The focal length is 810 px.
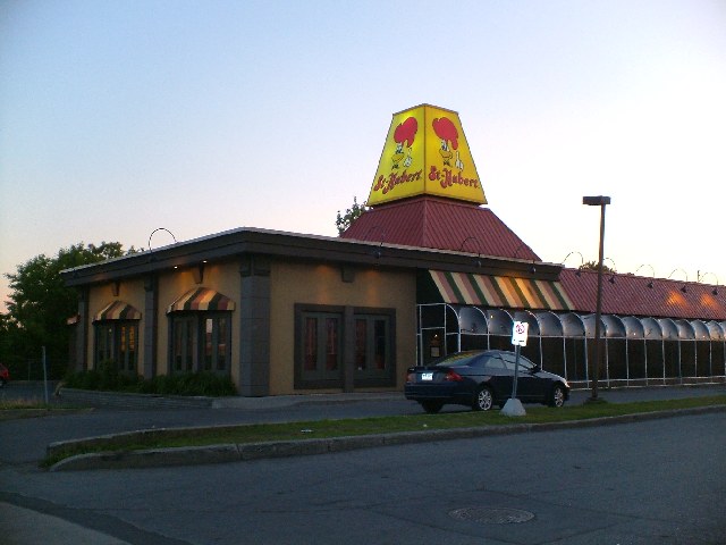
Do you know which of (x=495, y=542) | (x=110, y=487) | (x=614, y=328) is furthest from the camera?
(x=614, y=328)

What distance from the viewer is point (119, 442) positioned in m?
12.6

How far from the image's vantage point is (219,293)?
25312mm

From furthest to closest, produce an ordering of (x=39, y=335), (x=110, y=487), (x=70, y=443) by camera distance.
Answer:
(x=39, y=335) → (x=70, y=443) → (x=110, y=487)

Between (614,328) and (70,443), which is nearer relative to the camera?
(70,443)

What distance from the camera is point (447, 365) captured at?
62.4ft

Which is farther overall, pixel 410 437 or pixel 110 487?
pixel 410 437

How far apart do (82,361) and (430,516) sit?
92.1 ft

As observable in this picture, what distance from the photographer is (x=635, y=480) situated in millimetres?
10023

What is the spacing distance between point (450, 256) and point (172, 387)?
34.7 feet

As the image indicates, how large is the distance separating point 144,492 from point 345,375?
16572 millimetres

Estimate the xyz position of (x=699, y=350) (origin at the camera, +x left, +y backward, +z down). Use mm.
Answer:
(-15641, -37812, 3614)

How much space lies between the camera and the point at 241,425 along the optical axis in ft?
47.9

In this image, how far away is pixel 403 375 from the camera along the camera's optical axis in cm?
2778

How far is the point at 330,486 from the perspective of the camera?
31.9 ft

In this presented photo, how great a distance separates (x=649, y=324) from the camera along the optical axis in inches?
1391

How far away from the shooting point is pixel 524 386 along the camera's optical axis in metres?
19.9

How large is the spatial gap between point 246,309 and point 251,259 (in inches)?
58.0

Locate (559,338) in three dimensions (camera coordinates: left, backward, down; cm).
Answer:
(-745, -3078, 251)

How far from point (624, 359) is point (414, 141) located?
1288cm

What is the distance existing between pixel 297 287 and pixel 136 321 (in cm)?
818

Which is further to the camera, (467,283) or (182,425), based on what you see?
(467,283)

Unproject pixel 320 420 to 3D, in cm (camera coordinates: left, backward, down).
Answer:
(83, -1585, 289)
